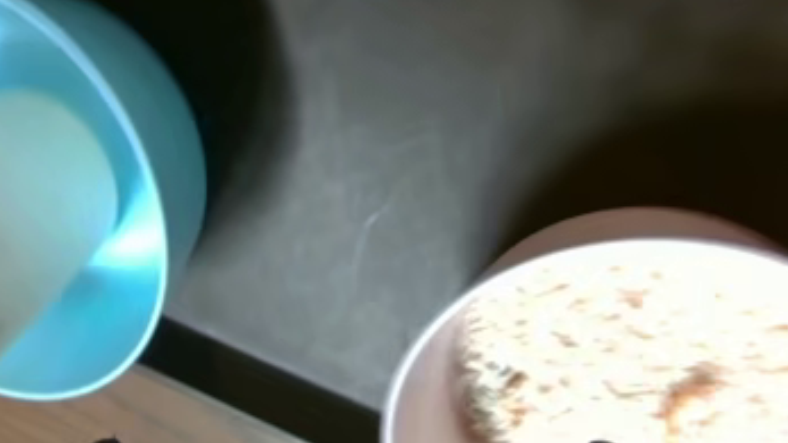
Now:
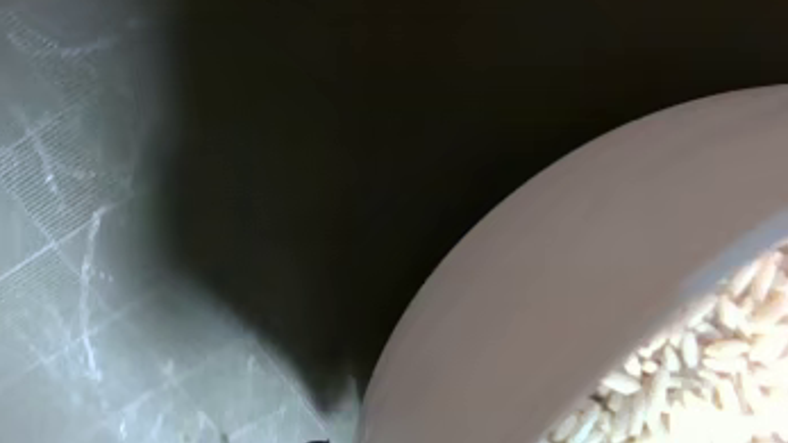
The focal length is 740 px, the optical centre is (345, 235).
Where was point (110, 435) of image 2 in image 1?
[346, 320]
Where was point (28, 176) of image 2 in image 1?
[338, 200]
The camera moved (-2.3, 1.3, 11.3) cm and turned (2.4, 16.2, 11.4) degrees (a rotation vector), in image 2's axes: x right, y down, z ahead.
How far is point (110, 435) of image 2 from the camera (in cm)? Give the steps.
Match in image 1: (346, 320)
Lens distortion: small
With the camera's turn undone = (346, 320) rotated by (-2.4, -16.2, -11.4) degrees = (153, 375)
Disparity in y = 375 - 435 = -60 px
Pixels from centre = 375 - 235 = 140 px
Depth = (focal length · move down - pixels from centre · move ahead) / disparity = (740 · 1.3 - 140 · 11.3) / (-60) = (962 - 1582) / (-60) = -620 / (-60) = 10.3 cm
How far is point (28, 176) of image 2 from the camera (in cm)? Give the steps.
Match in image 1: (338, 200)
Lens distortion: small
With the camera's turn undone = (338, 200) rotated by (-2.4, -16.2, -11.4) degrees = (120, 254)
Disparity in x = 120 - 28 = 92 px
Pixels from centre = 120 - 345 = -225 px
Depth = (focal length · move right - pixels from centre · move ahead) / disparity = (740 · (-2.3) - (-225) · 11.3) / 92 = (-1702 - (-2542.5)) / 92 = 840.5 / 92 = 9.1 cm
